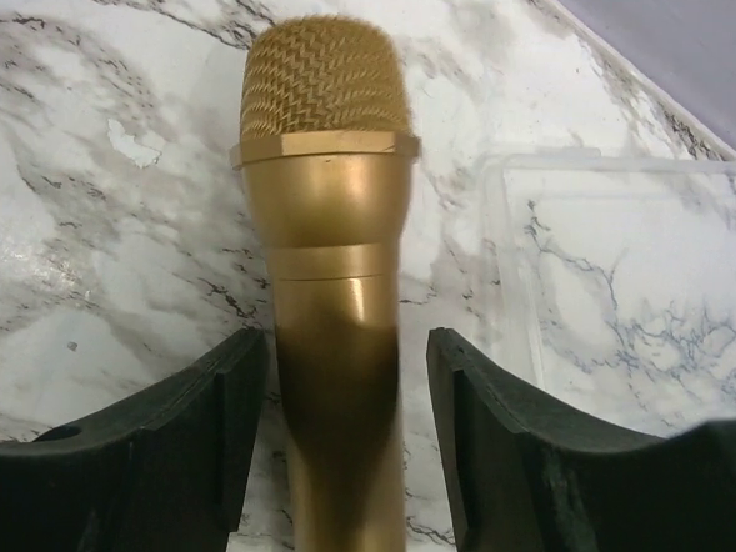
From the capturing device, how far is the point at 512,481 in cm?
6.7

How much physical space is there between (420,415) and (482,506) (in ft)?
0.307

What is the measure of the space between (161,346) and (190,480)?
0.224ft

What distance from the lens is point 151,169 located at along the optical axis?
0.142 meters

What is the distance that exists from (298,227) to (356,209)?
0.015 meters

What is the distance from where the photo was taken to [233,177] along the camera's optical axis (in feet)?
0.497

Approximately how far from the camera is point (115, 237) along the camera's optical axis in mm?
139

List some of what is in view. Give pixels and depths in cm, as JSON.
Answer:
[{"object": "gold microphone", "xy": [331, 222], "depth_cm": 12.0}]

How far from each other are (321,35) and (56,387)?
0.118m

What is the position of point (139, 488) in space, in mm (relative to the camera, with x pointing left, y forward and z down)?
(31, 66, 29)

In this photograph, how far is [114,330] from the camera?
13.9 cm

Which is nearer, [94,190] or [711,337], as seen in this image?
[94,190]

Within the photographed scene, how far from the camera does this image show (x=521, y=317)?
0.196 meters

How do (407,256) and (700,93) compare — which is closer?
(407,256)

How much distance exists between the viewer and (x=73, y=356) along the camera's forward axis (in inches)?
5.32

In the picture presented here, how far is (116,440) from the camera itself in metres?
0.065

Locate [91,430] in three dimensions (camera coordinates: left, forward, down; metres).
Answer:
(0.042, 0.074, 0.023)

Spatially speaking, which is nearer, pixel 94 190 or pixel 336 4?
pixel 94 190
